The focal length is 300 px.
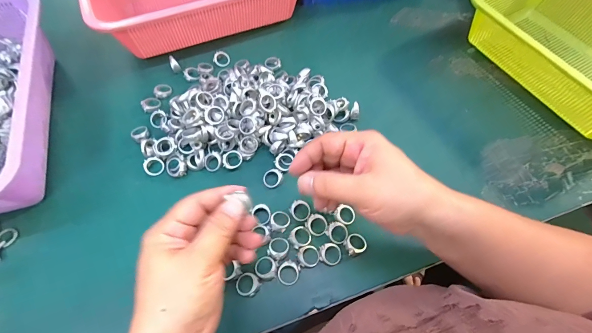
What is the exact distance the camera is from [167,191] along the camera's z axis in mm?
342

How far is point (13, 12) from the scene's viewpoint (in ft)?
1.24

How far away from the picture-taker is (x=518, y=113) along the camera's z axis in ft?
1.28

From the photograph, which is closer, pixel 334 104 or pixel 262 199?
pixel 262 199

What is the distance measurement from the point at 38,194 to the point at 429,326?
390mm

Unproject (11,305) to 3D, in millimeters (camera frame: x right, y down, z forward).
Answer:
(-277, 135, 291)

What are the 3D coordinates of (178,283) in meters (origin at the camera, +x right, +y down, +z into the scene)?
(-0.075, 0.075, 0.190)

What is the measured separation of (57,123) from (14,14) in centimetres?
14.8

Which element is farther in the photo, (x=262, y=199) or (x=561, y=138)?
(x=561, y=138)

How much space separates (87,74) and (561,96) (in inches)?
24.36

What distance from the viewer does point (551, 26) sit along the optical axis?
454 mm

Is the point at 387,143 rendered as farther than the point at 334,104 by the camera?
No

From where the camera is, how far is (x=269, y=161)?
0.36 meters

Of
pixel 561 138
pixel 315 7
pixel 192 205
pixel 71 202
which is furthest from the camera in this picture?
pixel 315 7

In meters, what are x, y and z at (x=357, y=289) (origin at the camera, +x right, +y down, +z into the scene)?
(0.061, 0.123, 0.300)

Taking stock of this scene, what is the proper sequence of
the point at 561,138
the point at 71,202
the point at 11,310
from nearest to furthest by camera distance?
the point at 11,310 → the point at 71,202 → the point at 561,138

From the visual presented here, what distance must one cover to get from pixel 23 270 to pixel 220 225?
0.818 ft

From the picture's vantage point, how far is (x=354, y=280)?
303mm

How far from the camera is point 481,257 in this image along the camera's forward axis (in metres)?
0.23

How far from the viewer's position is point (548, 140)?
1.241 feet

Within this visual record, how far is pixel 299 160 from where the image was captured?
0.25m

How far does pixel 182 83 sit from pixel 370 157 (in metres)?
0.31

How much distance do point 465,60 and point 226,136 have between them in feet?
1.19
